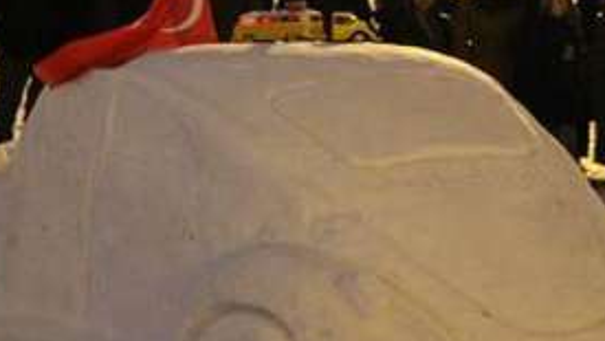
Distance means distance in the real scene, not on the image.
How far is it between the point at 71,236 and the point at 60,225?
3.0 inches

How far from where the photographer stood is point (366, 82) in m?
5.69

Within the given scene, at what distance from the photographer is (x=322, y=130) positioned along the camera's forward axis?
17.8ft

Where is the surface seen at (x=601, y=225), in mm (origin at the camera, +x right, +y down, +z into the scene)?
(902, 166, 5578)

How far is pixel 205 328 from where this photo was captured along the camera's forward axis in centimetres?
527

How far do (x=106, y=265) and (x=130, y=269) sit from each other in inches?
5.2

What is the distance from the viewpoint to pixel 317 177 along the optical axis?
5.28 metres

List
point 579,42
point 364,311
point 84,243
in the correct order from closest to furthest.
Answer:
point 364,311 < point 84,243 < point 579,42

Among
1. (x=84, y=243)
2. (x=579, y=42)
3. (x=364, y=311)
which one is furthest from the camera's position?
(x=579, y=42)

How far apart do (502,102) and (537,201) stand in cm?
51

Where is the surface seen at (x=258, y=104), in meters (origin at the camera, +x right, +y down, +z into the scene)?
(-0.13, -0.20, 5.58)

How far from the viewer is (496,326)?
16.7 feet

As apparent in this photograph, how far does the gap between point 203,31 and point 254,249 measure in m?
1.55

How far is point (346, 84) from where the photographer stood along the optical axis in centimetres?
567

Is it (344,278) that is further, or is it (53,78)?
(53,78)

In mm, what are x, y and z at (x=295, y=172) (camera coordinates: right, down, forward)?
(-19, 6, 5292)

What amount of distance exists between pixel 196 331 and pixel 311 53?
1080 mm

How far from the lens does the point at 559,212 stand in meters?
5.47

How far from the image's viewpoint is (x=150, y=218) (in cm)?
564

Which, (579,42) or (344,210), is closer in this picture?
(344,210)

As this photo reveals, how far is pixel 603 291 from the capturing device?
5.36 meters

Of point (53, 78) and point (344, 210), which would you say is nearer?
point (344, 210)

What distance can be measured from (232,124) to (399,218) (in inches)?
25.2
